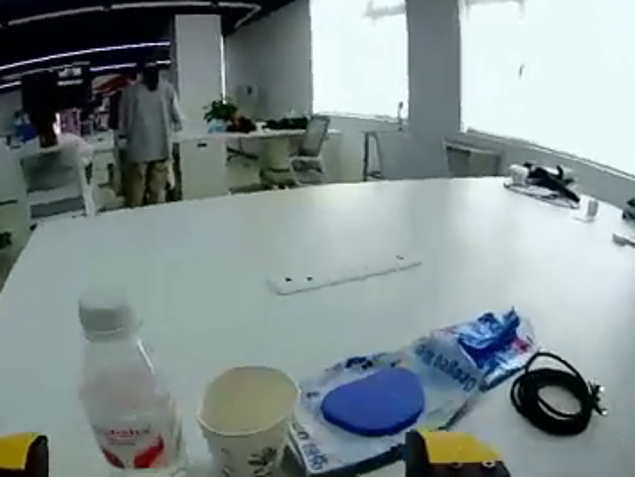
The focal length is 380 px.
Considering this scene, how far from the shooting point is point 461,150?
2.436 meters

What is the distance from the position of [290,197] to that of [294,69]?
179.58 inches

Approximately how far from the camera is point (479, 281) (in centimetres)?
61.7

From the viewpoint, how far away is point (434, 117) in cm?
318.5

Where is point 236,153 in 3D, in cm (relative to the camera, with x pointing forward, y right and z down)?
(531.7, -113.5, -123.6)

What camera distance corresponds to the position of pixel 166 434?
0.183 metres

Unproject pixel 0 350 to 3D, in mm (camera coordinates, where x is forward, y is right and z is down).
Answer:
(342, -397, 140)

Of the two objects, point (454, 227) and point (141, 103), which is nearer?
point (454, 227)

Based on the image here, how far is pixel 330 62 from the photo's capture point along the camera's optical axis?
4371mm

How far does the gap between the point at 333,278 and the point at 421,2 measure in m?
3.392

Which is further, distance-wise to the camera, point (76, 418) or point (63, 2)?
point (63, 2)

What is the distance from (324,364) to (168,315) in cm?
22.0

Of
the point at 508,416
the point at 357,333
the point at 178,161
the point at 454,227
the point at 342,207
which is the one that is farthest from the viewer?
the point at 178,161

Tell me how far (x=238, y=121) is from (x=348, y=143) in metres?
1.350

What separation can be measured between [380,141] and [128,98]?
1.766 m

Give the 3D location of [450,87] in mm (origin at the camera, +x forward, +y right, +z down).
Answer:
(2942, 1195, -1279)

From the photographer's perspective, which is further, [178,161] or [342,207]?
[178,161]

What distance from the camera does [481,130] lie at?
2795 mm

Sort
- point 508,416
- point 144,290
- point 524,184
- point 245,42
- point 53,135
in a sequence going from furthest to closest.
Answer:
point 245,42 > point 53,135 > point 524,184 > point 144,290 > point 508,416

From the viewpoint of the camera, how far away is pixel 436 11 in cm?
283.9

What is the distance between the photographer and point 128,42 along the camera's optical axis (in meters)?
4.956

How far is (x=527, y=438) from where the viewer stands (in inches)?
11.59

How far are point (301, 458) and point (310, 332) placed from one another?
205 millimetres
